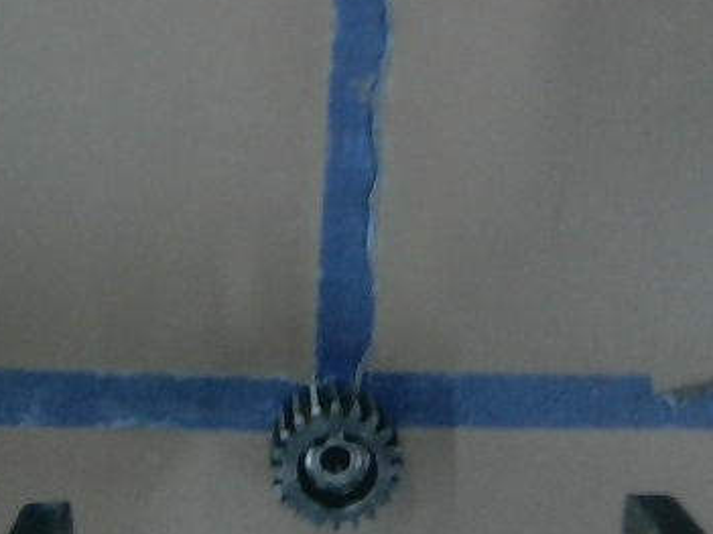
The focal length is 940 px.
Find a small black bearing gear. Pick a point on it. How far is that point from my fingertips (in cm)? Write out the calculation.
Where the fingertips would meet: pixel (342, 522), depth: about 16.0 cm
Small black bearing gear: pixel (338, 459), depth: about 16.0 cm
Ahead = object depth - fingertip depth = 16.0 - 16.0 = 0.0 cm
Right of the fingertips: about -0.1 cm
Down from the fingertips: about -1.1 cm
Straight-line distance = sqrt(ahead^2 + right^2 + down^2) = sqrt(0.0^2 + (-0.1)^2 + (-1.1)^2) = 1.1 cm
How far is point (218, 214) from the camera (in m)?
0.157
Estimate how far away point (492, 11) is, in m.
0.154
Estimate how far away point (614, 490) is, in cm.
16.9
